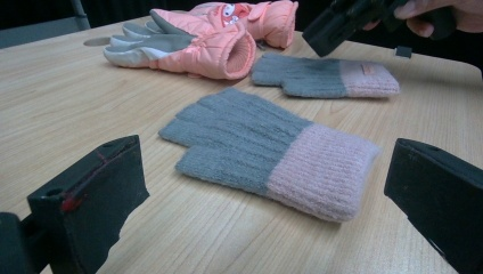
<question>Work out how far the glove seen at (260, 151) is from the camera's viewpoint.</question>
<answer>I'd estimate 176 millimetres.</answer>
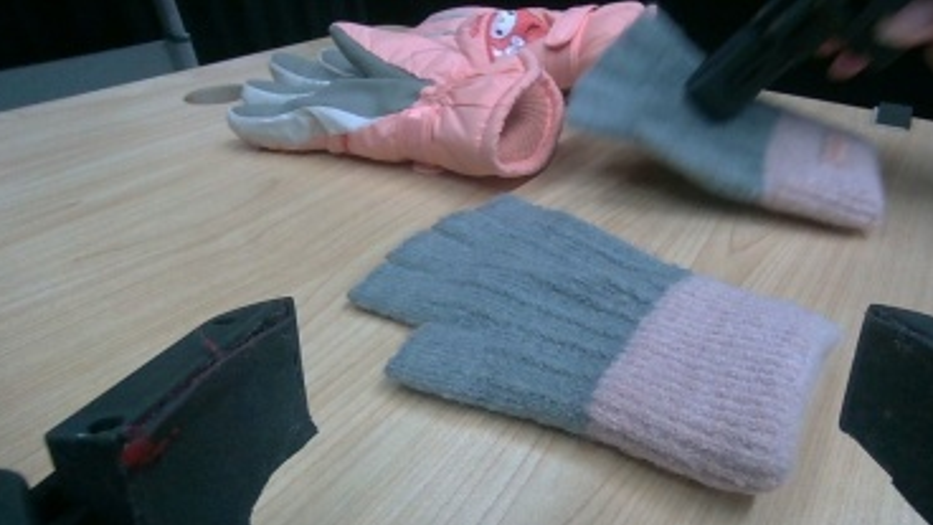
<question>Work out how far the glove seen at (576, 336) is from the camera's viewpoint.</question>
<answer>I'd estimate 177 millimetres.</answer>
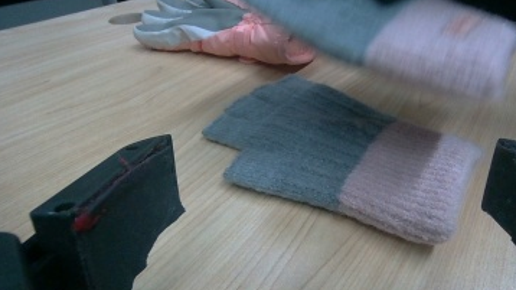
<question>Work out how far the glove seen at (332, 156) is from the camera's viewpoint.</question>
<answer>I'd estimate 176 millimetres.</answer>
